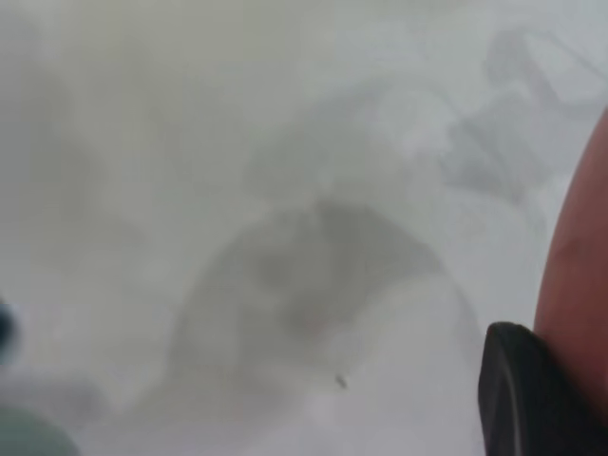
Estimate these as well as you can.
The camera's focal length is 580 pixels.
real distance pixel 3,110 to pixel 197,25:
11.9 cm.
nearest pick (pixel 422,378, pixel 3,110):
Pixel 3,110.
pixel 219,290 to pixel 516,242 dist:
23.0 cm.
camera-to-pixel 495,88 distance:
45.8 cm.
